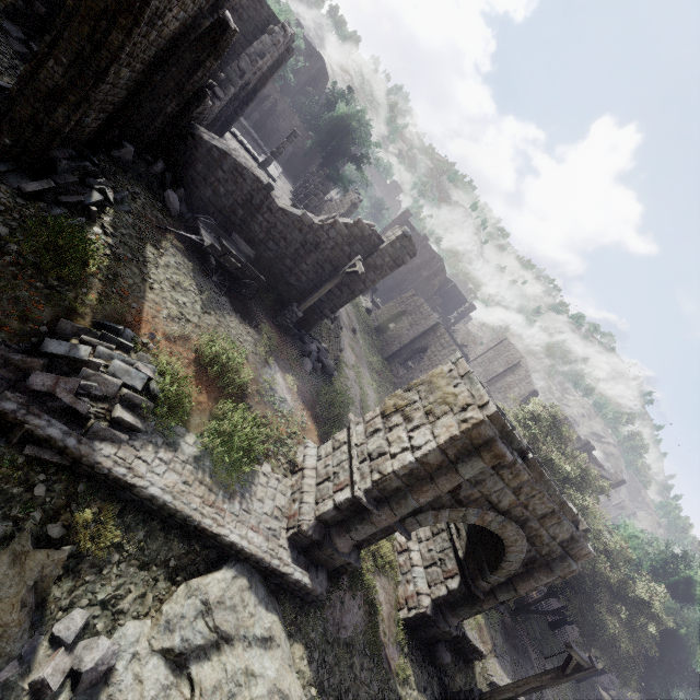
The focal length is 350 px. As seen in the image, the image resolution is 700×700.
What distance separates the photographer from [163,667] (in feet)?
19.3

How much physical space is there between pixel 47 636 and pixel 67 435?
2.90 meters

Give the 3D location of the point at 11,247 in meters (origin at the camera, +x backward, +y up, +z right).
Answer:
(-6.89, 2.01, -6.67)

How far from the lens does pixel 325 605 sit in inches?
362

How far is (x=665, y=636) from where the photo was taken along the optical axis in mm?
24844

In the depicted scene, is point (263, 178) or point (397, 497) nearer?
point (397, 497)

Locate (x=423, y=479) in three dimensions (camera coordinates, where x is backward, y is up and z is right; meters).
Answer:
(-8.41, -3.12, 1.77)

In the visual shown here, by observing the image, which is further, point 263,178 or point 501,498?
point 263,178

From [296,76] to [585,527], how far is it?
56473 mm

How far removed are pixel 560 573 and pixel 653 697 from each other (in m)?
25.8

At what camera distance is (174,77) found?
11406 mm

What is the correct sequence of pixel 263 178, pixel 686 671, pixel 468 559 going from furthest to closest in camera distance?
1. pixel 686 671
2. pixel 263 178
3. pixel 468 559

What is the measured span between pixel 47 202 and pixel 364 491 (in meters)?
10.0

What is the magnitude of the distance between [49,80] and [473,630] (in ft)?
68.9

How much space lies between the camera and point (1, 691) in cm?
453

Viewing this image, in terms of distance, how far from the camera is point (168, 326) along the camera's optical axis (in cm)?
938

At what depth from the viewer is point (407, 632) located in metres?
11.3

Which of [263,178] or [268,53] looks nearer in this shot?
[263,178]

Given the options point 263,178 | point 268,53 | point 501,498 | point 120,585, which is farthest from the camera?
point 268,53

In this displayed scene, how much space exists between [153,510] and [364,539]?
17.7 feet

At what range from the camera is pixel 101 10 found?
623 cm

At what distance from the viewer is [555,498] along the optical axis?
913 centimetres

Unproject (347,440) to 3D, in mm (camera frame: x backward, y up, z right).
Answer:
(-10375, -2675, -81)
